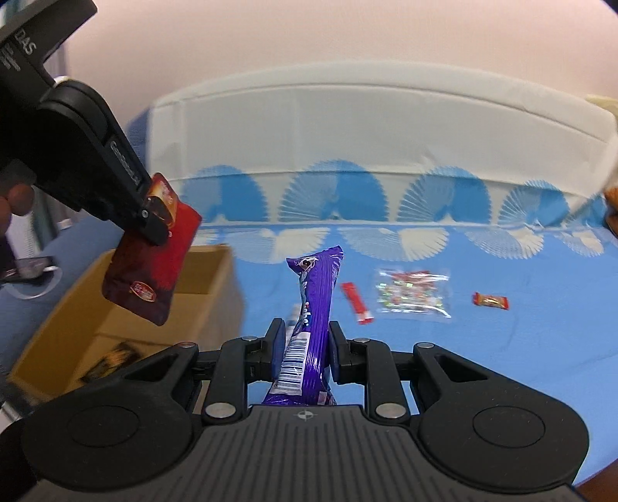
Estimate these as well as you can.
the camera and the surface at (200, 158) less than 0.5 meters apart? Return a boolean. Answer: false
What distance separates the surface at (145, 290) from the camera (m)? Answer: 0.203 meters
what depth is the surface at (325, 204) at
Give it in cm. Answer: 70.5 centimeters
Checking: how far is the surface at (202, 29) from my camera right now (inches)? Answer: 25.0 inches
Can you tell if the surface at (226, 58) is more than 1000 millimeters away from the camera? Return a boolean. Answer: false
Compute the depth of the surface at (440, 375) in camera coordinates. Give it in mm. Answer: 69 millimeters
